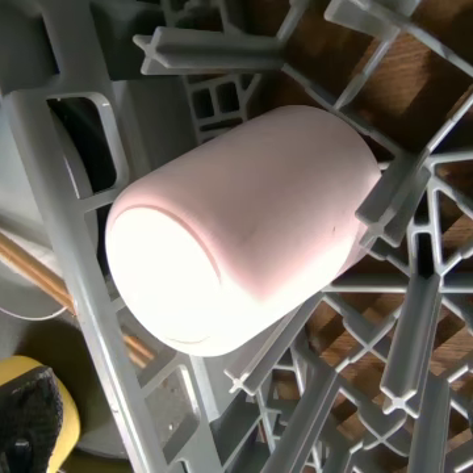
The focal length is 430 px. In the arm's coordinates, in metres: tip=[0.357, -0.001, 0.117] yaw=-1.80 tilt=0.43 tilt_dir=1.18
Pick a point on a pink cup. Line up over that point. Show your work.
Pink cup: pixel (237, 225)
Spot straight below the gripper: (336, 276)
Gap right in the picture ≈ -0.018 m
Gap up in the picture ≈ 0.028 m
Picture right, in the arm's axes = (cos(yaw), sin(yaw)) = (cos(-1.80), sin(-1.80)) = (-0.227, -0.974)
Picture up, in the arm's axes = (-sin(yaw), cos(yaw)) = (0.974, -0.227)
Move = gap right × picture right + gap up × picture up = -0.018 × (-0.227, -0.974) + 0.028 × (0.974, -0.227) = (0.031, 0.011) m
Target = tip + move = (0.357, -0.001) + (0.031, 0.011) = (0.388, 0.010) m
Length of the move = √(0.031² + 0.011²) = 0.033 m
Lined up already (within 0.02 m)? 0.033 ≥ 0.02, so no
